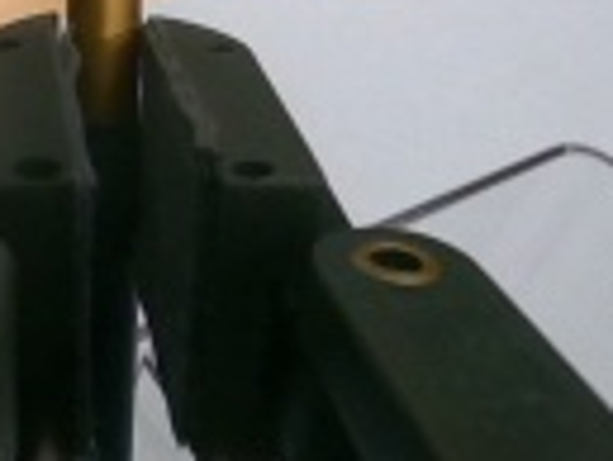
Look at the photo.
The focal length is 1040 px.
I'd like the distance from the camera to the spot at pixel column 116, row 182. 107 mm.
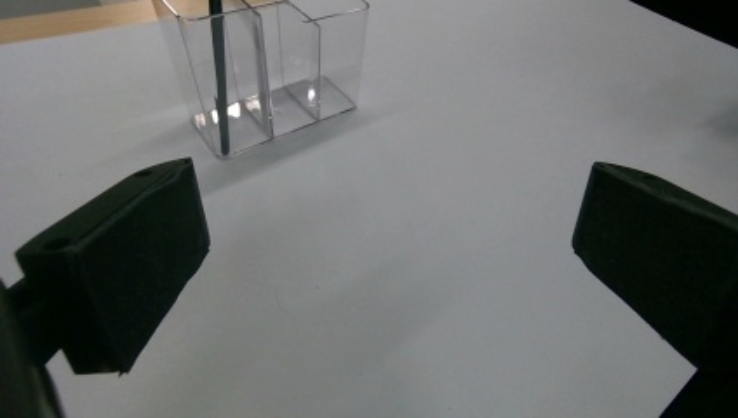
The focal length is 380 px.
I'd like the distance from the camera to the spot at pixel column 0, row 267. 203 mm.
